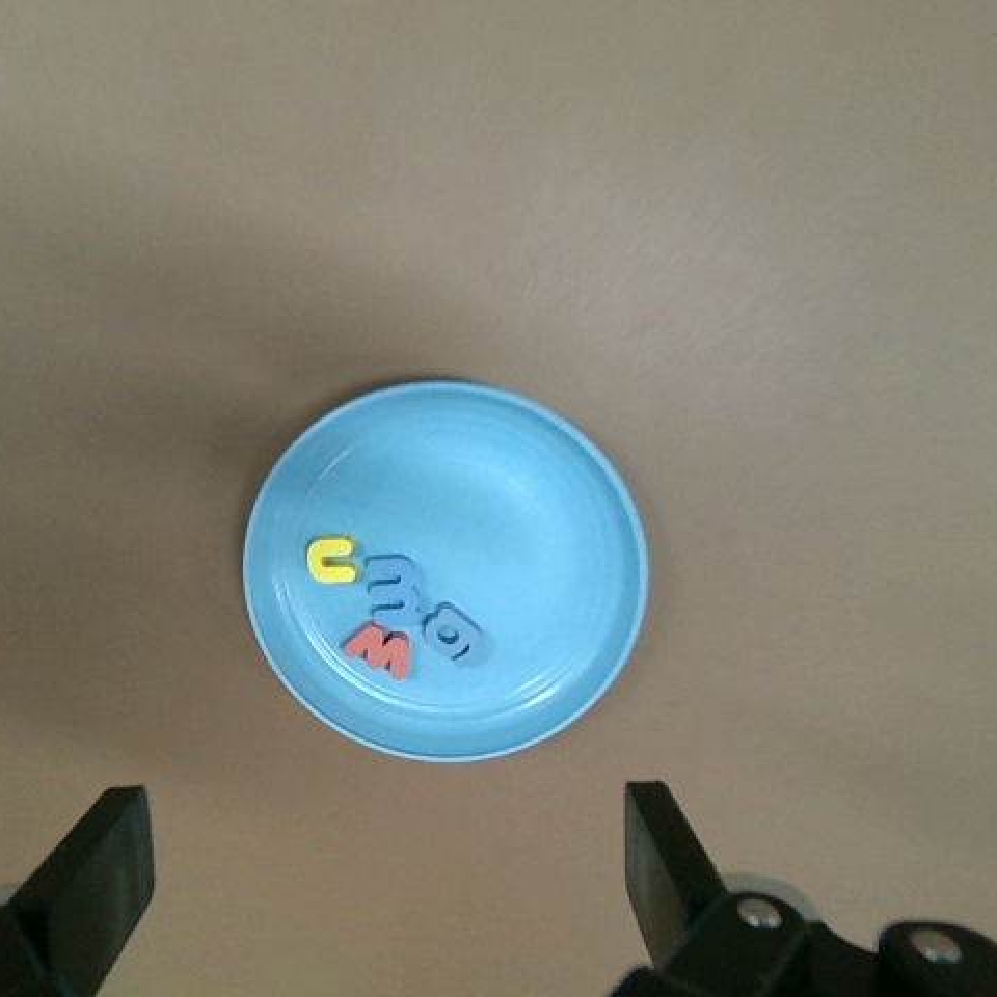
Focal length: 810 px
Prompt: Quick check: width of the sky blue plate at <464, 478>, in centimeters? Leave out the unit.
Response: 19.8

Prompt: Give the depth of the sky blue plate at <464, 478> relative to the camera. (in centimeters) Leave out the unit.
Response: 39.8

